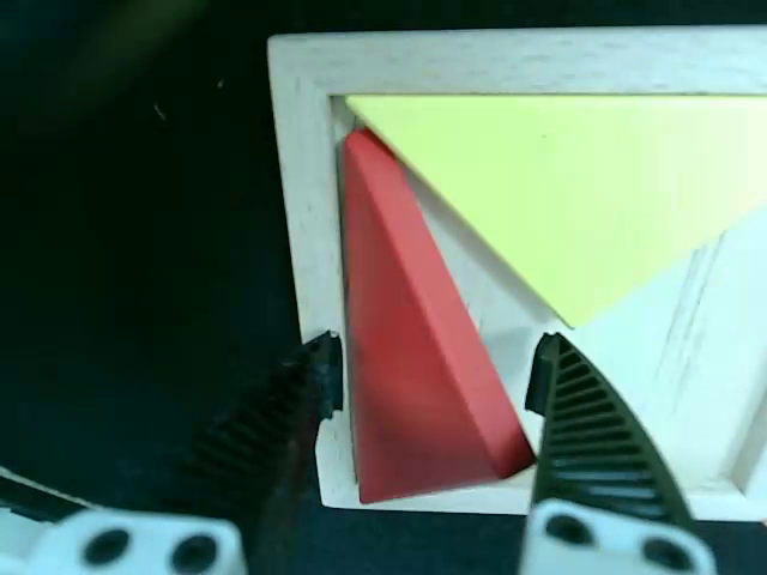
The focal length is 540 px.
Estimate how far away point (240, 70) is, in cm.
10.6
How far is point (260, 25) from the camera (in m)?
0.10
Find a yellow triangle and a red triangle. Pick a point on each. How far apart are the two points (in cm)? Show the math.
Yellow triangle: at (563, 180), depth ≈ 10.8 cm
Red triangle: at (402, 361), depth ≈ 11.7 cm
Difference in the image plane ≈ 4.9 cm
Depth difference = 11.7 − 10.8 = 0.9 cm
Straight-line distance = √(difference in the image plane² + depth difference²) = √(4.9² + 0.9²) = 5.0 cm
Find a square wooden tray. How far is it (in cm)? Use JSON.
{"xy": [479, 58], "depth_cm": 9.9}
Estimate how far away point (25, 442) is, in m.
0.16
